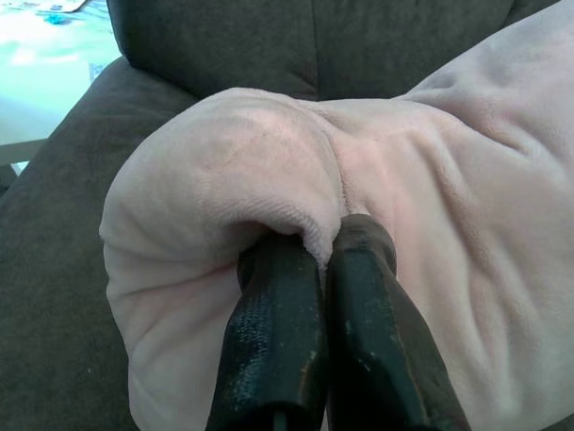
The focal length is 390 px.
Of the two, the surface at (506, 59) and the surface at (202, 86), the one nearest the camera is the surface at (506, 59).
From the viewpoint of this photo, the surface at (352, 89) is 55.3 centimetres away.
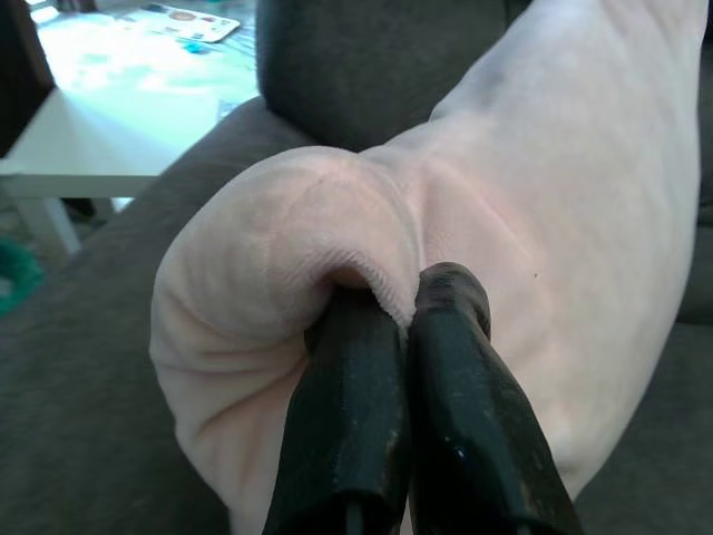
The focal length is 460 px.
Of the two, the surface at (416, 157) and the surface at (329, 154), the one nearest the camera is the surface at (329, 154).
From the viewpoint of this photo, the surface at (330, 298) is 7.5 centimetres away.
